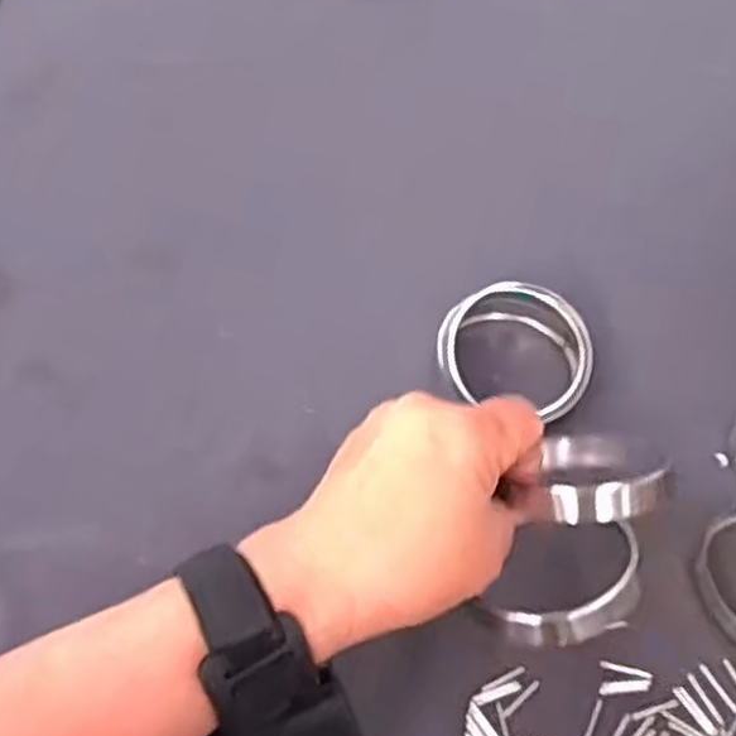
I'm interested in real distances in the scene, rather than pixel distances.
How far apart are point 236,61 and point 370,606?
0.471 metres

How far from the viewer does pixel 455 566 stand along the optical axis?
328 mm

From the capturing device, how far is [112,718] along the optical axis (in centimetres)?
27.0

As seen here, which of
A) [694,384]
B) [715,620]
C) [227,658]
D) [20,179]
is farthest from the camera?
[20,179]

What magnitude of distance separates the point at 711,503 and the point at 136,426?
10.77 inches

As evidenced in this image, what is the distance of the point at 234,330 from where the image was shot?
479mm

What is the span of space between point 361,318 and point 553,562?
6.64 inches

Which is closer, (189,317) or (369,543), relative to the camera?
(369,543)

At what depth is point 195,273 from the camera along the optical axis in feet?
1.641

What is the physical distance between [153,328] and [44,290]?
65mm

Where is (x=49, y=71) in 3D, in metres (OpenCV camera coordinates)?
(-0.231, -0.215, 0.605)

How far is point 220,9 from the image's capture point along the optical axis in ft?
2.153

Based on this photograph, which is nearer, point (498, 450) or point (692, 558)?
point (498, 450)

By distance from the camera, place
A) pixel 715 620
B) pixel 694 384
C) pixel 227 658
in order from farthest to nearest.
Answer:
pixel 694 384
pixel 715 620
pixel 227 658

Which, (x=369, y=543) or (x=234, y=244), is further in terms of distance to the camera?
(x=234, y=244)

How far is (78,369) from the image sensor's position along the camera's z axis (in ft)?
1.483

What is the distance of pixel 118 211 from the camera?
525mm

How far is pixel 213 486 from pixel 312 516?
0.110 metres

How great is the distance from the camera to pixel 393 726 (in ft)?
1.189

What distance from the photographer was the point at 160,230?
0.521 meters

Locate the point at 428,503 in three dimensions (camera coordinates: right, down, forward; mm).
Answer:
(20, 47, 326)

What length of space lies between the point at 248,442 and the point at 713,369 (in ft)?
0.797

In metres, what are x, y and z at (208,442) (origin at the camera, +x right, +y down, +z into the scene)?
(-0.081, 0.037, 0.442)
